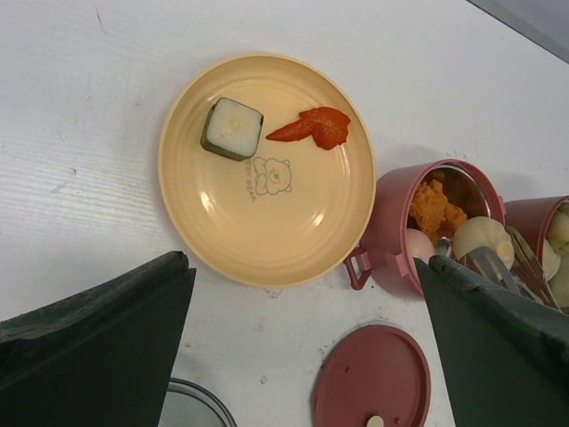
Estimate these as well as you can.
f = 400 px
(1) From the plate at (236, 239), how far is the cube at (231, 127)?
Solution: around 9.3 centimetres
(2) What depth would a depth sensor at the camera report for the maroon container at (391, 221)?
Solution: around 36.4 centimetres
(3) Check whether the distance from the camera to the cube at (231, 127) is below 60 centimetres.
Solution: yes
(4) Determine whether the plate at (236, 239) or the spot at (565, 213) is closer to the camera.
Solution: the plate at (236, 239)
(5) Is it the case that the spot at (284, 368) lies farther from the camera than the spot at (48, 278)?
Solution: yes
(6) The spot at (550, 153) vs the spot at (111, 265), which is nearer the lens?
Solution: the spot at (111, 265)
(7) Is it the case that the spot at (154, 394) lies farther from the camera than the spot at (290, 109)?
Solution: no
